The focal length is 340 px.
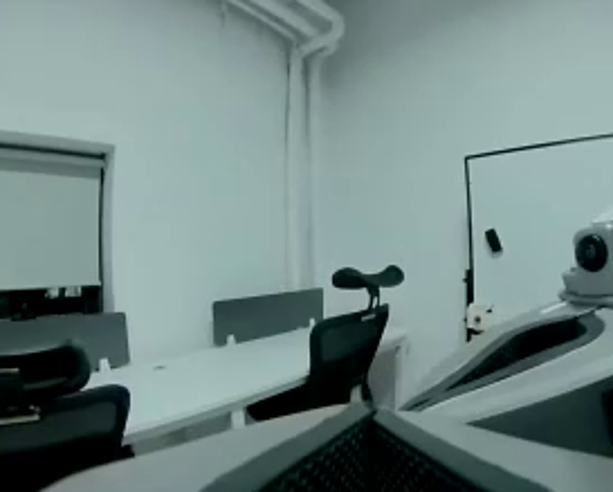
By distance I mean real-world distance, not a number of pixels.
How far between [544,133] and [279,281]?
6.010 feet

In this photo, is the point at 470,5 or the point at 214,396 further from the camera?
the point at 470,5

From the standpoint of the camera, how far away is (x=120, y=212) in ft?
5.181

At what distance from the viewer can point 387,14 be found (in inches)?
84.73

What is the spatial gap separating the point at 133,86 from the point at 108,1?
1.689ft

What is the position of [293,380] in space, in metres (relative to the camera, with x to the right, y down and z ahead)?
(-0.066, 0.560, 1.362)

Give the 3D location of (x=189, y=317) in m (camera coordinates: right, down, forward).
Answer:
(-0.633, 0.383, 1.797)

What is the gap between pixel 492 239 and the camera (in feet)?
4.796

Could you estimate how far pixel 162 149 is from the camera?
5.713 ft

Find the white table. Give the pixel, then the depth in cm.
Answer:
[189,387], 126.6 cm

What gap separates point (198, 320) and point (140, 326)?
319mm

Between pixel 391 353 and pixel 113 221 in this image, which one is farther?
pixel 391 353

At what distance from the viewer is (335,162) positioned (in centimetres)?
240.0

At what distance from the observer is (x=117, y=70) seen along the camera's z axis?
156.5cm

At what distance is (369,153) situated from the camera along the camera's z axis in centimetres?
221.4

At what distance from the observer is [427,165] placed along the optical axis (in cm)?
193.6

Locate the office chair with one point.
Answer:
(23, 421)

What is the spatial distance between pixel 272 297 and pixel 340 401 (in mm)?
740

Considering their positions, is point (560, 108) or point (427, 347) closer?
point (560, 108)
